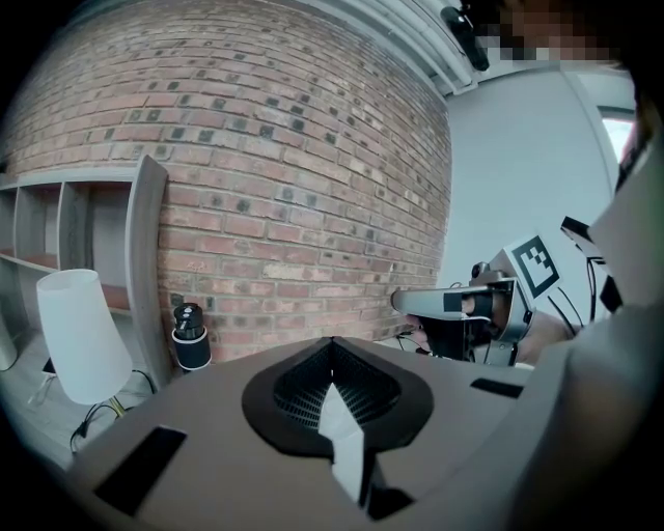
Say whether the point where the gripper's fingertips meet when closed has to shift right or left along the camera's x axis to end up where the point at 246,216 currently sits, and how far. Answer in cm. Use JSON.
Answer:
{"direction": "left", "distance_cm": 23.9}

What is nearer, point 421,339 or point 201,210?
point 421,339

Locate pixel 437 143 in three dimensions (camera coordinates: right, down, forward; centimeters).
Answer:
(68.1, -76.7, 74.5)

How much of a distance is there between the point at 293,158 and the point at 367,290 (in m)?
0.563

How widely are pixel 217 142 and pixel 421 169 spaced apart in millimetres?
897

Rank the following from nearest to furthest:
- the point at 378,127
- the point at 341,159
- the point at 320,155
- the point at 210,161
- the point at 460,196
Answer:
the point at 210,161
the point at 320,155
the point at 341,159
the point at 378,127
the point at 460,196

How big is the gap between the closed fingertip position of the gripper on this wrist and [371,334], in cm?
71.1

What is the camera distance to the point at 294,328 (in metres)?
0.519

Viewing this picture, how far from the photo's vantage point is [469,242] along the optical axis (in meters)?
0.794

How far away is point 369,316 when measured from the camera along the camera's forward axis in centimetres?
68.8

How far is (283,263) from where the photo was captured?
463 mm

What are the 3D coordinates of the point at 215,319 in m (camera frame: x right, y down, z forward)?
(-0.345, 0.171, 0.390)

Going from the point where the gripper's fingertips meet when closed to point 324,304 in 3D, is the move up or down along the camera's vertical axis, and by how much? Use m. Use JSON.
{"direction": "down", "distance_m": 0.098}

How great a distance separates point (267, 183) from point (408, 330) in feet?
3.464

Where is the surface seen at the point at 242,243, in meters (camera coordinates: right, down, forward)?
(-0.245, -0.054, 0.397)

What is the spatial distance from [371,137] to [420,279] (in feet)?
2.541

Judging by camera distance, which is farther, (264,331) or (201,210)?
(264,331)

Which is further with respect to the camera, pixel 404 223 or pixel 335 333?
pixel 404 223

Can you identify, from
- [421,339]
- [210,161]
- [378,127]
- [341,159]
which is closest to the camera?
[421,339]

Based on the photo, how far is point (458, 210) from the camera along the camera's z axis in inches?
33.67

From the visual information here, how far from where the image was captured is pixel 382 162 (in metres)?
0.565

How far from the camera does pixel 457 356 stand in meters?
0.150

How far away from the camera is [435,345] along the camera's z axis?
164 millimetres

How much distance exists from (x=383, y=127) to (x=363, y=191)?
343 mm

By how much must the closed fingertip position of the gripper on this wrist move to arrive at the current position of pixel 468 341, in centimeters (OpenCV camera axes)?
(16.2, 4.4, 3.5)

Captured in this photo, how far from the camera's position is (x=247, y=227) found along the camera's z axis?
39.5 centimetres

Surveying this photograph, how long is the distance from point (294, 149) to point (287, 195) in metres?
0.147
